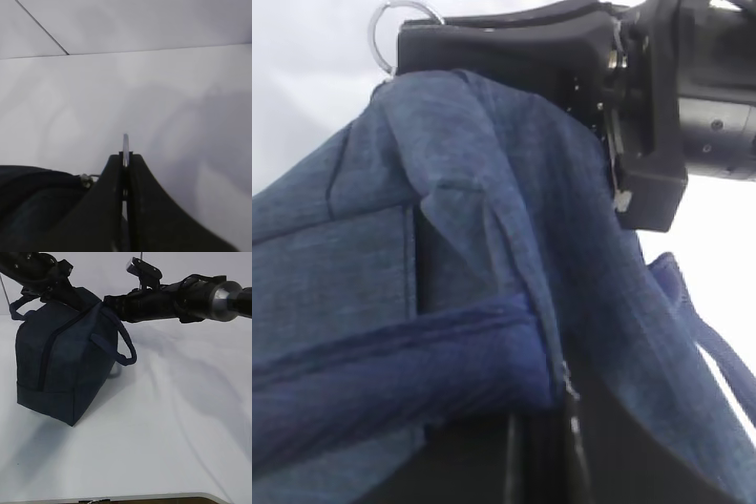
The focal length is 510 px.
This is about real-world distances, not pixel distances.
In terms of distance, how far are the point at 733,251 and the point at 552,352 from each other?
35.9 centimetres

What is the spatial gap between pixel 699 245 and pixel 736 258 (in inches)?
1.62

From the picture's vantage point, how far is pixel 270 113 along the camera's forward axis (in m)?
0.28

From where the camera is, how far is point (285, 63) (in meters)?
0.28

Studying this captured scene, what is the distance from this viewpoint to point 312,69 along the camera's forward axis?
0.947 feet

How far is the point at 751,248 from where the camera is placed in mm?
420

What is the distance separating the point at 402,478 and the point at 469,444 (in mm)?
11

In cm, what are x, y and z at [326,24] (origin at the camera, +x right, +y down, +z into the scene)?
(-10.0, -12.8, 29.5)

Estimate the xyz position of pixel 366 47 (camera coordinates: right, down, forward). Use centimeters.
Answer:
(-8.0, -12.0, 30.6)

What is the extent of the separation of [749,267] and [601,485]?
39.8cm

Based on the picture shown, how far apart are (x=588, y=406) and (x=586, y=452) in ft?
0.04

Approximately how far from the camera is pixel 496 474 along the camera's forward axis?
0.07 meters

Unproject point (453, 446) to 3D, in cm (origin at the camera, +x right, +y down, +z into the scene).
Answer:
(-0.7, 2.7, 7.5)

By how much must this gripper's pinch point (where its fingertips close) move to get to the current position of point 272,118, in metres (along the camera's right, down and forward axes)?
(-0.129, -0.101, 0.154)

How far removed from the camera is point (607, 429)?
0.08 metres

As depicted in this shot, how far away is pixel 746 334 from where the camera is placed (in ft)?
1.31

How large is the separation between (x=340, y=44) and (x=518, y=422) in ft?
0.91

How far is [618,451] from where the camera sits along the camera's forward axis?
7.2cm

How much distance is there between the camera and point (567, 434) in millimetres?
78
